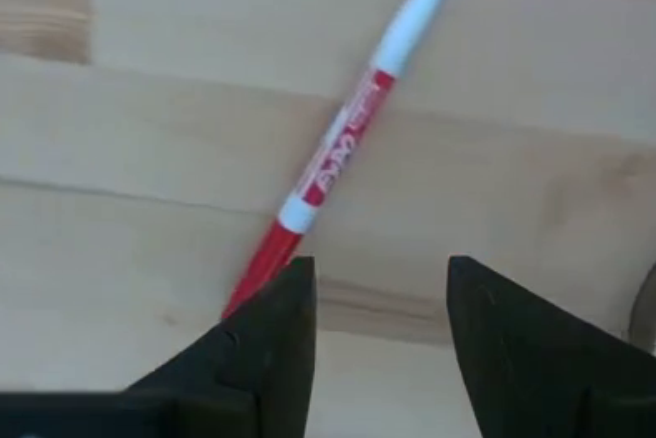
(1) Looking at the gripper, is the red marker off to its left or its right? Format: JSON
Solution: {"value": "right"}
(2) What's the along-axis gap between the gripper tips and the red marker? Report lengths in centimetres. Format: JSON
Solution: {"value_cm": 7.2}
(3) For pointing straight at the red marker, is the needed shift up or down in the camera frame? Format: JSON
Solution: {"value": "up"}
